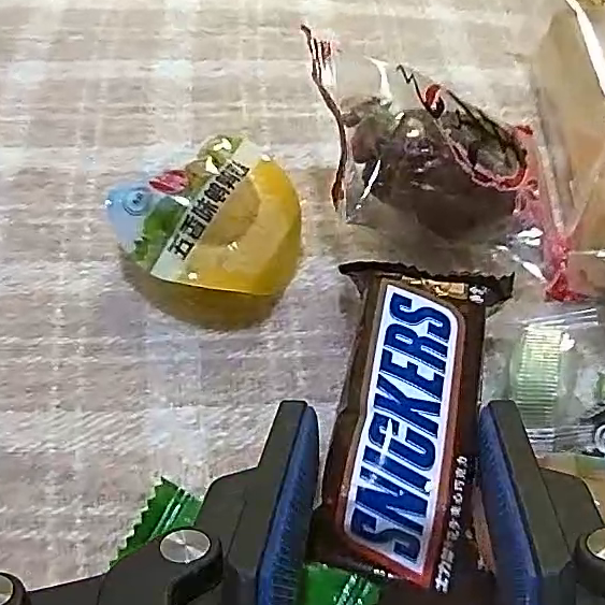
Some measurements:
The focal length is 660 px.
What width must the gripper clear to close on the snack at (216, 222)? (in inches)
1.5 in
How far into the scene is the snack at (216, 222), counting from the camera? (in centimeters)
14.1 cm
